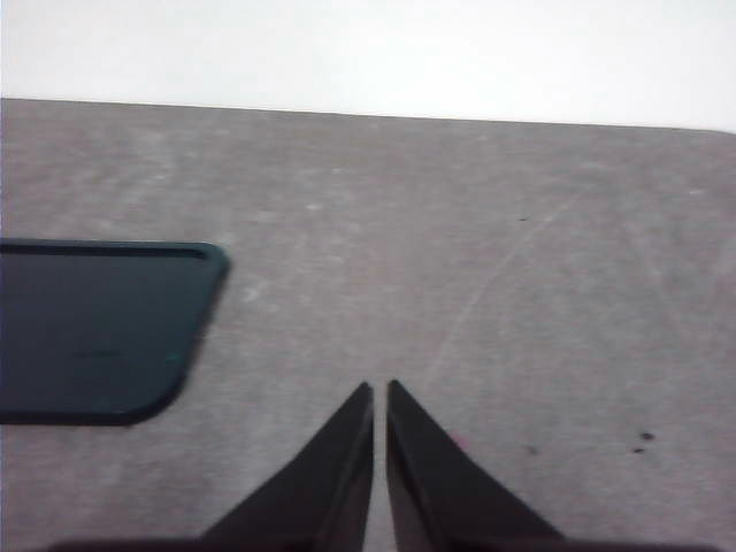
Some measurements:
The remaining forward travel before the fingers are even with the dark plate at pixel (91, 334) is 16 centimeters.
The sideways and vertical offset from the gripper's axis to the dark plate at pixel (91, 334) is 17 centimeters left and 7 centimeters down.
